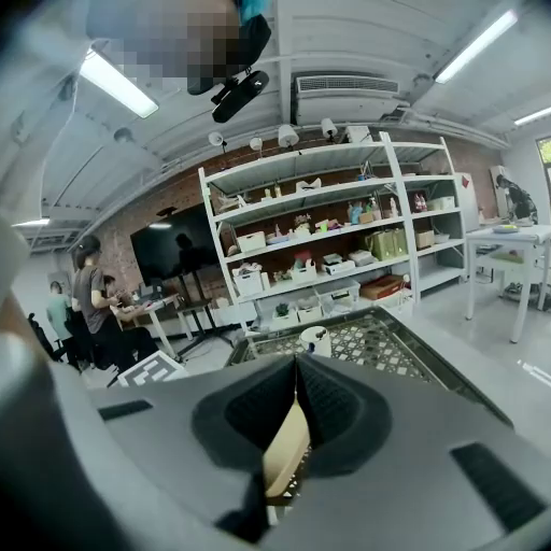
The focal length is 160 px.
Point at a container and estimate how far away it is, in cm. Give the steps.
Position in the image: (252, 241)
Edge pixels: (239, 245), (265, 239)
Span in the image = sqrt((265 - 239)**2 + (245 - 239)**2) = 27 px
True span ~ 24.5 cm
Distance from the camera = focal length * true span / span in the image = 160 * 24.5 / 27 = 145.2 cm
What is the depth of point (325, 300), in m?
1.54
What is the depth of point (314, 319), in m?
1.63
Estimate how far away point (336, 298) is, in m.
1.47
